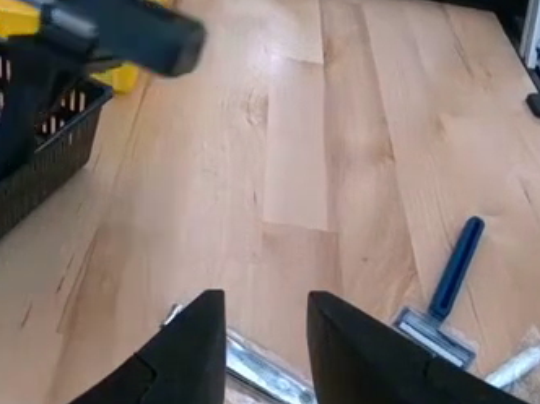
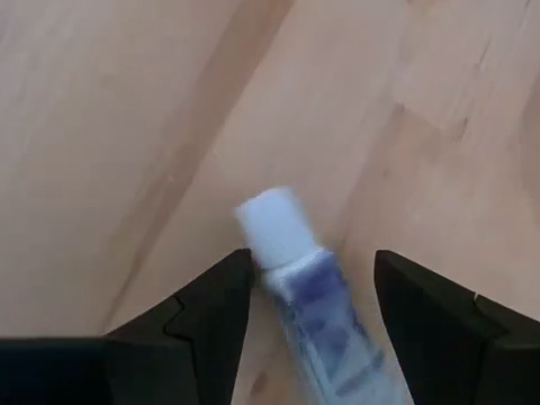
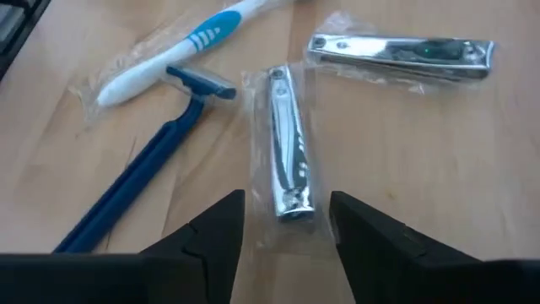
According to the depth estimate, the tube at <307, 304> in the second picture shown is 10 centimetres from the camera.
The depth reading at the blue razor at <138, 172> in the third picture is 13 centimetres.
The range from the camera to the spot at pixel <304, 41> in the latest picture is 15 centimetres.
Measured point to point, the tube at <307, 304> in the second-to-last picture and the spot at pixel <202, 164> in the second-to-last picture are 5 centimetres apart.
